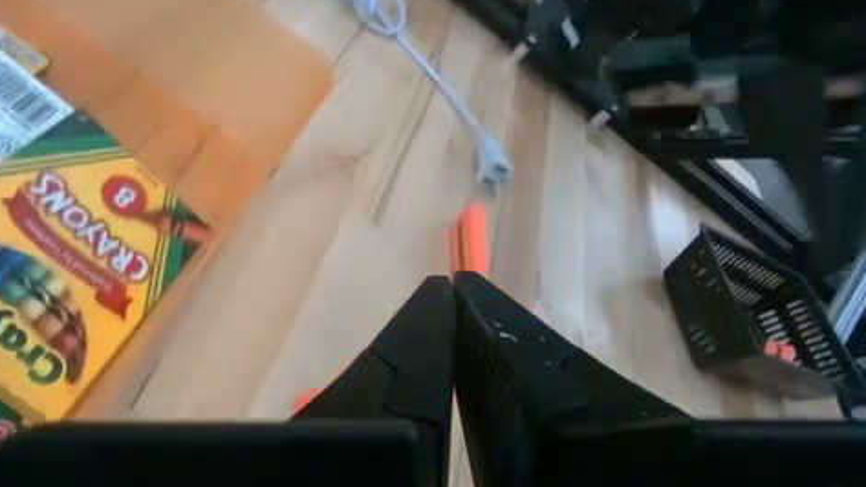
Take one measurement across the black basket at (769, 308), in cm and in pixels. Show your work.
Actual size ~ 16.5 cm
Opposite edges: (663, 277), (857, 374)
Apparent size = sqrt((857 - 663)**2 + (374 - 277)**2) = 217 px
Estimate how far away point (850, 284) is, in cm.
59.9
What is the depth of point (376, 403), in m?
0.06
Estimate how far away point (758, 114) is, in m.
0.24
